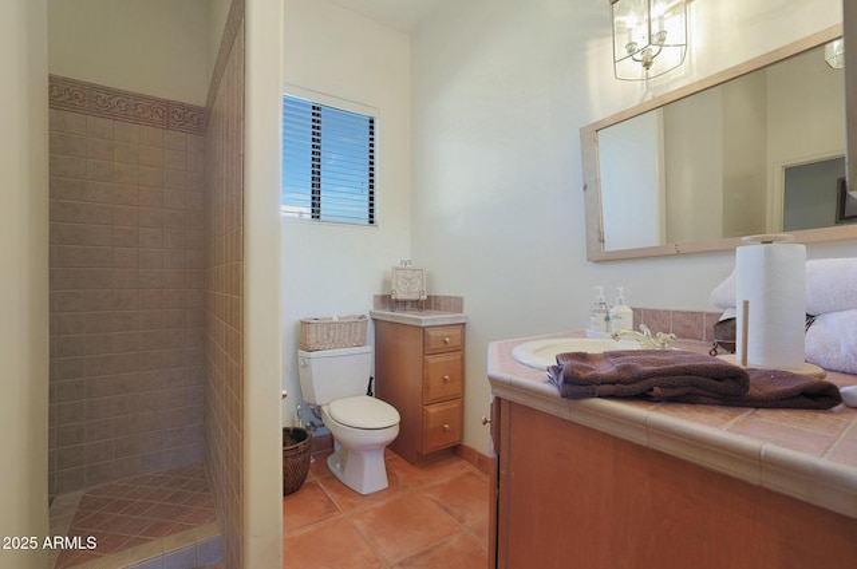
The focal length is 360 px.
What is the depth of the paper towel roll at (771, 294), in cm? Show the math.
Opposite edges: (770, 236), (770, 368)
Physical size ≈ 26.5 cm
Size in pixels = 368 - 236 = 132 px
Depth = focal length * physical size / size in pixels = 360 * 26.5 / 132 = 72.3 cm
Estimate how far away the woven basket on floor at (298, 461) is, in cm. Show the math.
Opposite edges: (294, 426), (295, 492)
Physical size ≈ 34.6 cm
Size in pixels = sqrt((295 - 294)^2 + (492 - 426)^2) = 66 px
Depth = focal length * physical size / size in pixels = 360 * 34.6 / 66 = 188.7 cm
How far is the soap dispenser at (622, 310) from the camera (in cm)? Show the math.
Opposite edges: (621, 286), (621, 332)
Physical size ≈ 16.7 cm
Size in pixels = 332 - 286 = 46 px
Depth = focal length * physical size / size in pixels = 360 * 16.7 / 46 = 130.7 cm
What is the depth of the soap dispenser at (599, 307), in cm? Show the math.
Opposite edges: (602, 286), (597, 334)
Physical size ≈ 18.6 cm
Size in pixels = sqrt((602 - 597)^2 + (334 - 286)^2) = 48 px
Depth = focal length * physical size / size in pixels = 360 * 18.6 / 48 = 139.5 cm
